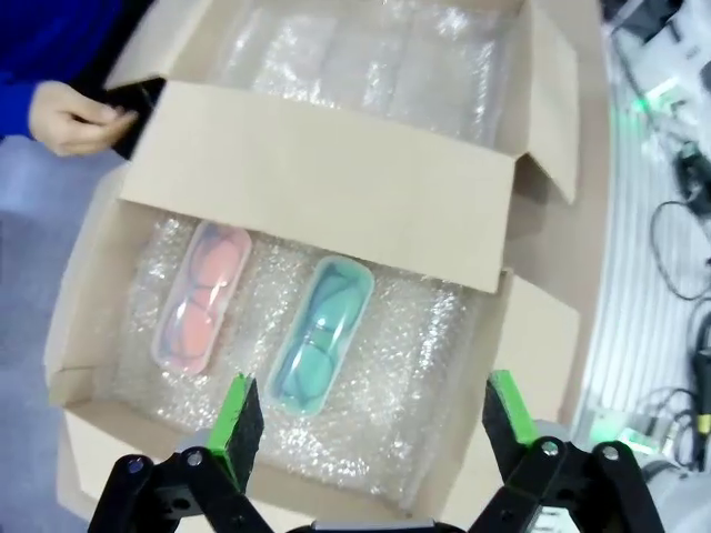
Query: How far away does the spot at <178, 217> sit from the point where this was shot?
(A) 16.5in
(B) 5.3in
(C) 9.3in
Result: A
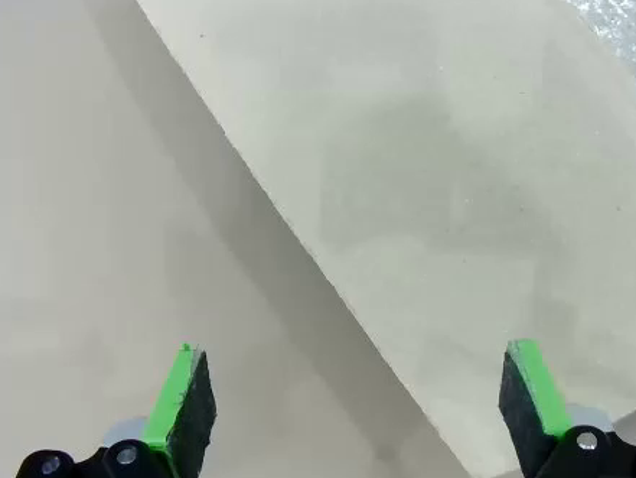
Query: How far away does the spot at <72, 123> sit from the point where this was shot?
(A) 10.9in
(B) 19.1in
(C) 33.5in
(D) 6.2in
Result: A
